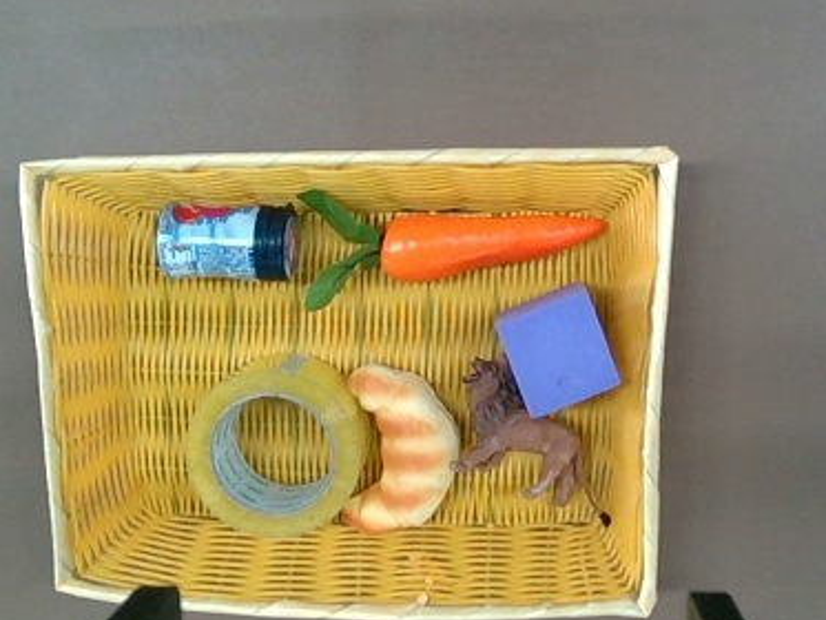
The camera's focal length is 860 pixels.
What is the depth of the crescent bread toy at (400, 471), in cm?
57.1
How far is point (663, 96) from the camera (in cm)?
55.6
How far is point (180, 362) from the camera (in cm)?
58.8
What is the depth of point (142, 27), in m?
0.560
